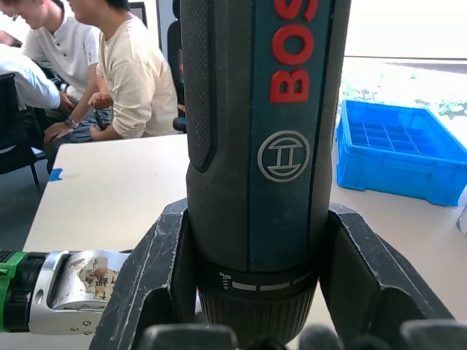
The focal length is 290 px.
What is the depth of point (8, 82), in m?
1.09
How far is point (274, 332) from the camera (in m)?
0.08
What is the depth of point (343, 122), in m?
0.55
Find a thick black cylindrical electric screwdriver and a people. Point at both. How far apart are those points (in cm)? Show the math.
Thick black cylindrical electric screwdriver: pixel (263, 62), depth: about 5.5 cm
People: pixel (135, 82), depth: about 96.8 cm
Offset in the image plane: about 45.1 cm
Depth offset = 96.8 - 5.5 = 91.3 cm
Distance = sqrt(offset in the image plane^2 + depth offset^2) = sqrt(45.1^2 + 91.3^2) = 101.8 cm
